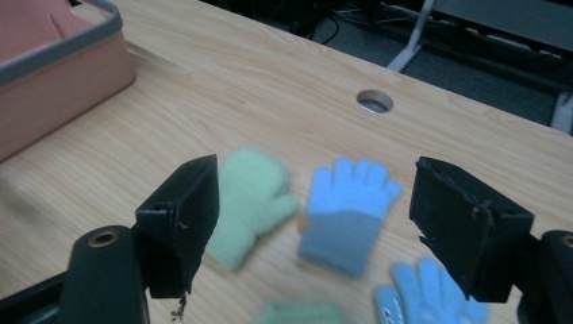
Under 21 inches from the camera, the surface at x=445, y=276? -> Yes
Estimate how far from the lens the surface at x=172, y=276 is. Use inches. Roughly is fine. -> 3 inches
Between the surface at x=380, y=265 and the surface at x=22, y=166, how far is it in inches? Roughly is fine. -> 15 inches
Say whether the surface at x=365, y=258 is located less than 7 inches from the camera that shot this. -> No
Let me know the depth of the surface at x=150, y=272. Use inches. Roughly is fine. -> 3 inches
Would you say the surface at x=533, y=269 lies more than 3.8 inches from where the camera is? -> No
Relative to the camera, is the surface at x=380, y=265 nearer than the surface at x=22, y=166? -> Yes
